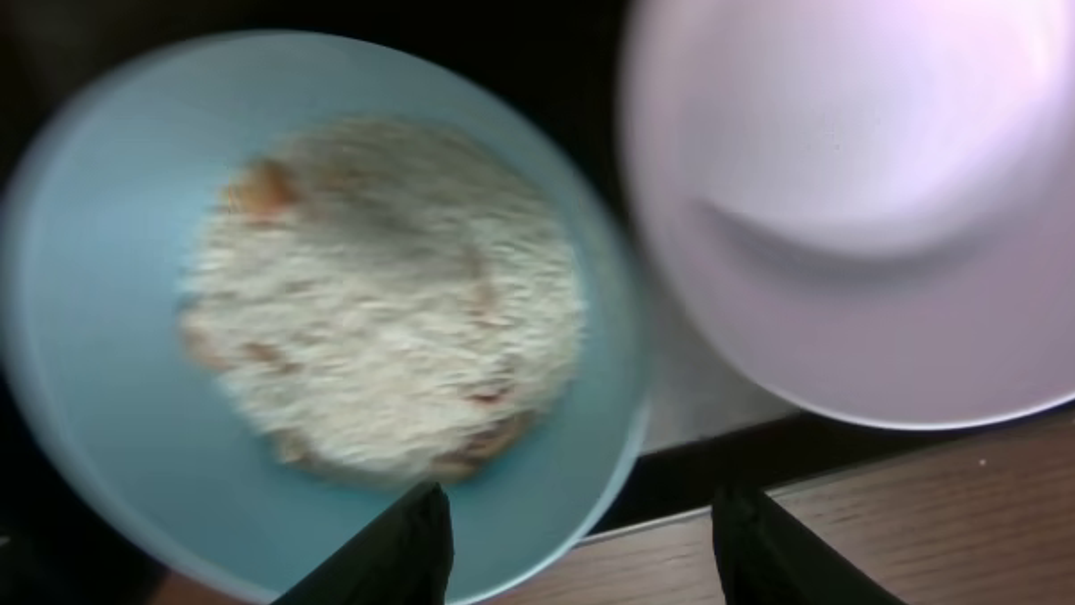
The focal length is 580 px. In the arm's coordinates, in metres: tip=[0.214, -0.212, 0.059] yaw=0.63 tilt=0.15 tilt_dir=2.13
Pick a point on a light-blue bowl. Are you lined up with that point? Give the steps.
Light-blue bowl: at (149, 441)
Where the gripper would land: (571, 382)
Error right in the picture ≈ -0.091 m
Error up in the picture ≈ -0.006 m
Picture right, in the arm's axes = (cos(yaw), sin(yaw)) = (cos(0.63), sin(0.63)) = (0.808, 0.589)
Picture up, in the arm's axes = (-sin(yaw), cos(yaw)) = (-0.589, 0.808)
Move = error right * picture right + error up * picture up = -0.091 * (0.808, 0.589) + (-0.006) * (-0.589, 0.808) = (-0.070, -0.058) m
New position = tip + move = (0.214, -0.212) + (-0.070, -0.058) = (0.144, -0.270) m
Length of the move = sqrt((-0.070)^2 + (-0.058)^2) = 0.091 m
Lined up (within 0.02 m)? 0.091 >= 0.02, so no
